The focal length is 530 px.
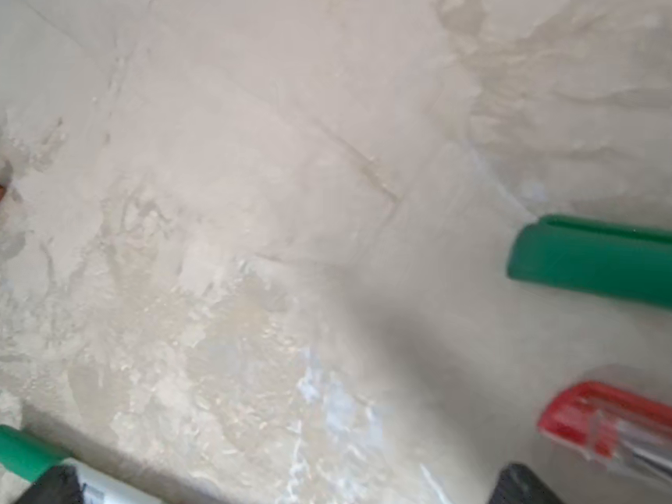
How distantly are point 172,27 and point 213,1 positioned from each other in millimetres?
21

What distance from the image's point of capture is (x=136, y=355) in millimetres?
176

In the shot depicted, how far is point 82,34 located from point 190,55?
0.076m

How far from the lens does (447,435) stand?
124 millimetres

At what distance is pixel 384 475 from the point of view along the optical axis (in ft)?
0.427

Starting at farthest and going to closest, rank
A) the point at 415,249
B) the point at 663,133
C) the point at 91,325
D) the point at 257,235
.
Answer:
the point at 91,325 > the point at 257,235 > the point at 415,249 > the point at 663,133

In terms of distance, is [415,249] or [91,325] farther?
[91,325]

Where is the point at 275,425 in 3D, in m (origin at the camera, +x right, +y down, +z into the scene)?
(-0.017, 0.043, 0.146)

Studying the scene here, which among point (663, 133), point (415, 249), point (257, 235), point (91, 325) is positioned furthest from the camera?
point (91, 325)

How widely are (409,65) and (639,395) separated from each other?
8.7cm

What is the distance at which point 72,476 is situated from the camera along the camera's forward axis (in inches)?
3.58

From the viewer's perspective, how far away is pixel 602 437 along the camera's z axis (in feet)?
0.343

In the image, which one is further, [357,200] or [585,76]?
[357,200]

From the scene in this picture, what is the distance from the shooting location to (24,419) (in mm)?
201

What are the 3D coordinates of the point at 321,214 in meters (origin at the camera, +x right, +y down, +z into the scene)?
(-0.005, -0.010, 0.147)

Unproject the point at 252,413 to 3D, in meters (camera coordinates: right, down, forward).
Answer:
(-0.024, 0.041, 0.150)

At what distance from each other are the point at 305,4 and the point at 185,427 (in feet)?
0.419

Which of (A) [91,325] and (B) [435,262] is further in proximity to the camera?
(A) [91,325]

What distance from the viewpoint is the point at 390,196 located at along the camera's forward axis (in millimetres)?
138

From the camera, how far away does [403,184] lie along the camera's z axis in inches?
5.39

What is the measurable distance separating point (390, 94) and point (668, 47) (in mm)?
61

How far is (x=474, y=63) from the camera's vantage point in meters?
0.132

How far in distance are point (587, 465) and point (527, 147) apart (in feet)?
0.203
